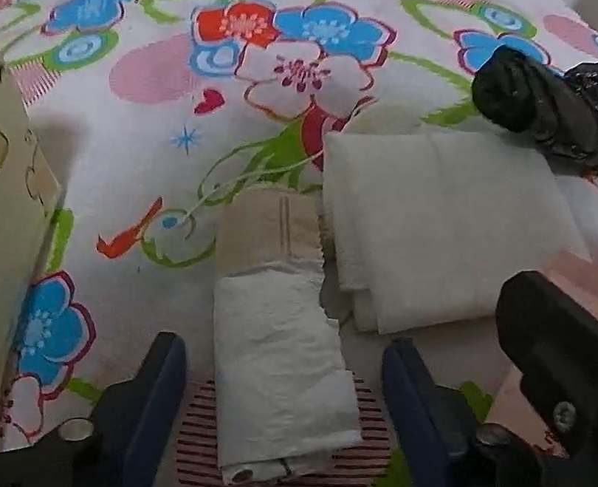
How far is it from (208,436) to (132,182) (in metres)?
0.102

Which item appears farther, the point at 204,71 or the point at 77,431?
the point at 204,71

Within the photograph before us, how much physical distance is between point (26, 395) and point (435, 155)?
0.501 ft

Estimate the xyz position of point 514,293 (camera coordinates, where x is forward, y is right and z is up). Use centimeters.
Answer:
(8.9, 4.6, -1.1)

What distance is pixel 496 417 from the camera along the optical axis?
4.27 inches

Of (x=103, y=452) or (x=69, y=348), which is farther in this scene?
(x=69, y=348)

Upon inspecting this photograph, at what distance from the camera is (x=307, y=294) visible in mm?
124

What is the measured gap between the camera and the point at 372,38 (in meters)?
0.236

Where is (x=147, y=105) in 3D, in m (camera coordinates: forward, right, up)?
(0.197, -0.071, 0.064)

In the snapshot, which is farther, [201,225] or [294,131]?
[294,131]

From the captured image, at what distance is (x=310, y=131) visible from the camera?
18.7cm

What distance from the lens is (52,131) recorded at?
0.188 metres

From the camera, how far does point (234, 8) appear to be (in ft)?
0.846

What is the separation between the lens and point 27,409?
0.114 meters

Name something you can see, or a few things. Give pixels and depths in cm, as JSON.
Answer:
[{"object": "flowered bench", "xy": [202, 58], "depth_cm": 22.2}, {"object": "rolled grey-white cloth", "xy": [280, 346], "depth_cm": 11.4}]

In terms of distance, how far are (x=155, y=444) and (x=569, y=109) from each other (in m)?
0.169

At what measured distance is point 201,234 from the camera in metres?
0.155

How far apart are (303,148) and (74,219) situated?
0.094 meters
